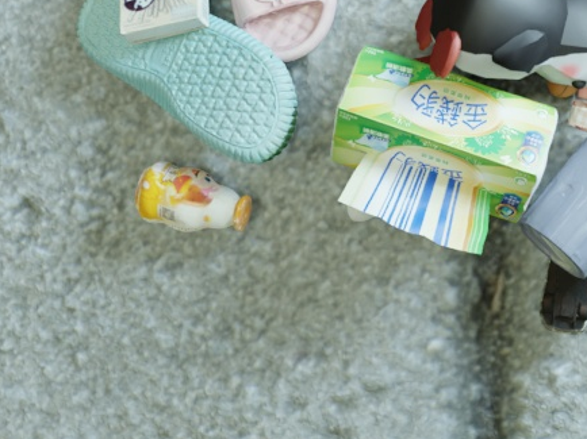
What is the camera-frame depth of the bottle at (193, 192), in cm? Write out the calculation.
Edge pixels: (136, 187), (250, 215)
Physical size parallel to the image plane ≈ 11.5 cm
Apparent size = √((250 − 136)² + (215 − 187)²) = 117 px
Focal length ≈ 1240 px
Distance = focal length × physical size ÷ apparent size = 1240 × 11.5 ÷ 117 = 121.9 cm
